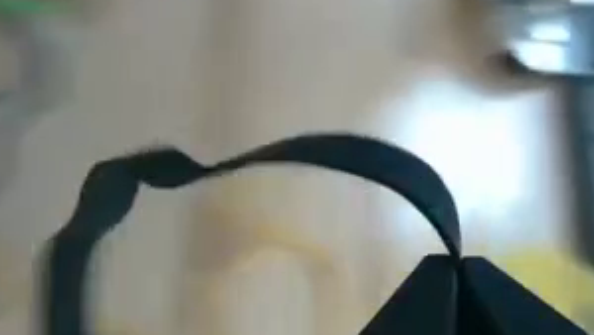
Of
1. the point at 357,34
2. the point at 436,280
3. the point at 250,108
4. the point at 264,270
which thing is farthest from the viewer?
the point at 357,34

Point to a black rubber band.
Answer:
[155,224]

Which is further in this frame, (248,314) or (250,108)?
(250,108)

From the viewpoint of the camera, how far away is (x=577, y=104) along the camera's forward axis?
563 millimetres

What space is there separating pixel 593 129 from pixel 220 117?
37.6 centimetres

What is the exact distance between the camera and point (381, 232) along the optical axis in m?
0.378

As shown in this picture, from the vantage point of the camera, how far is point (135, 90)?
31.2 cm

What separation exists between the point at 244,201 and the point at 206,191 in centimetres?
2.1

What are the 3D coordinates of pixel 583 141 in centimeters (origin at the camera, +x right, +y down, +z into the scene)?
(25.8, -2.4, 54.9)

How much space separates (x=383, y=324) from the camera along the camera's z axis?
79mm

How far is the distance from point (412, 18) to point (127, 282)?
281 millimetres

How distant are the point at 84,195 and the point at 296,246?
0.350 ft

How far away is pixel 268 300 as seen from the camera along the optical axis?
1.048 feet

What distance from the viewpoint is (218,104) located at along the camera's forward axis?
1.104ft

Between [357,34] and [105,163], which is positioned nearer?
[105,163]

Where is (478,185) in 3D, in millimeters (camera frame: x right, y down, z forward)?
(131, 13, 450)

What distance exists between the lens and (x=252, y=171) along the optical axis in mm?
337

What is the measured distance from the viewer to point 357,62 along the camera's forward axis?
41.0 cm
